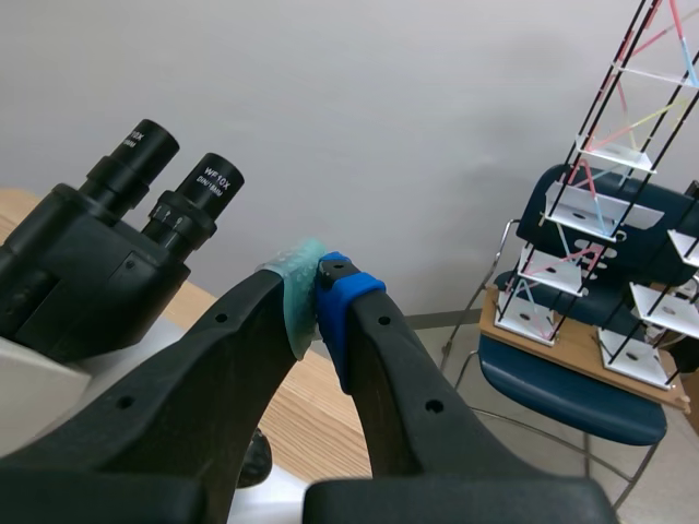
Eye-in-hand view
Query: Could you tell me how far apart point 402,179 and the eyepiece at 200,199 really are in metres?
Result: Approx. 1.05m
Query: Point 285,473 or the eyepiece at 200,199: which one is nearer the camera?
Result: The eyepiece at 200,199
Query: In terms of distance from the camera, does point 557,396 exceed point 414,158? Reply YES or NO.
Result: NO
Query: How far off is point 402,179 from whoever took this picture in metres?
Result: Approx. 1.25m
Query: depth from camera for point 93,243
Report lengths in metres.
Result: Approx. 0.21m
Query: Report the depth value at point 561,104. Report lengths in metres.
Result: Approx. 1.24m
